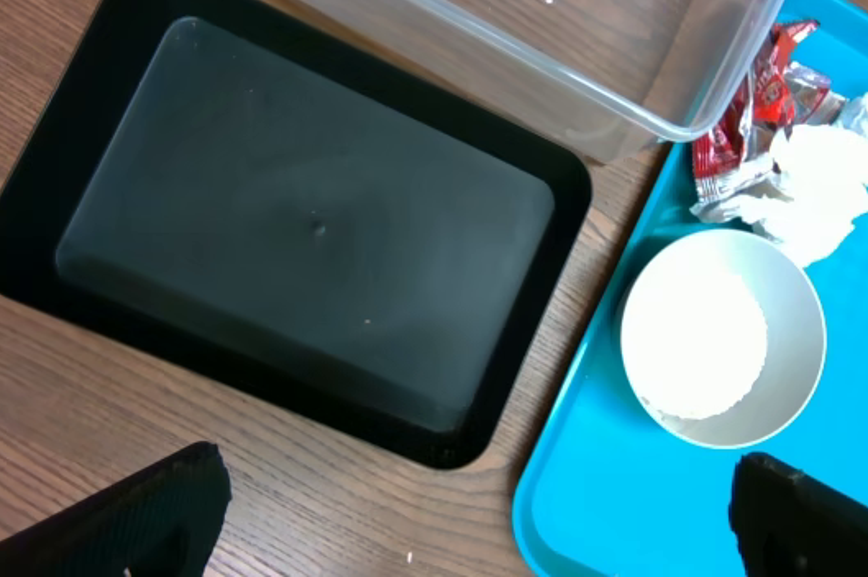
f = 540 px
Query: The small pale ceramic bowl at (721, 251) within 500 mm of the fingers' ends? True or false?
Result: true
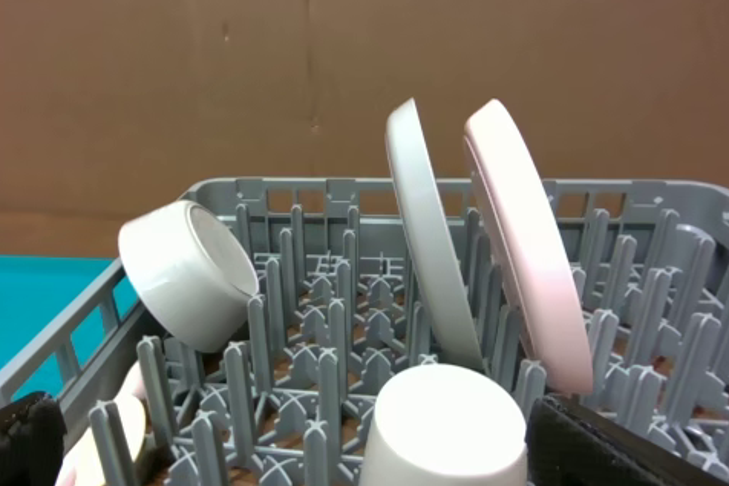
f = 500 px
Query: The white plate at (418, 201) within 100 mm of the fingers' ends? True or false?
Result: false
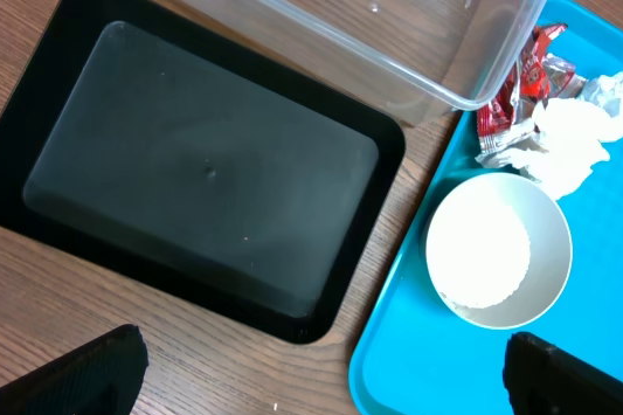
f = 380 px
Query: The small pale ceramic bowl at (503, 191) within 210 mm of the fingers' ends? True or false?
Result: false
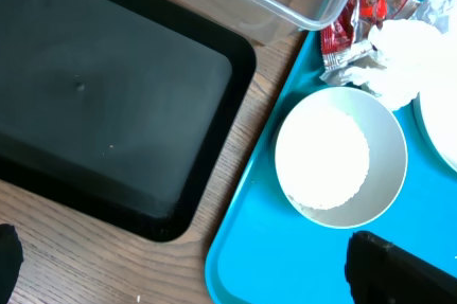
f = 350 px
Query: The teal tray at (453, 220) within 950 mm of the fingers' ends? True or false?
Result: true
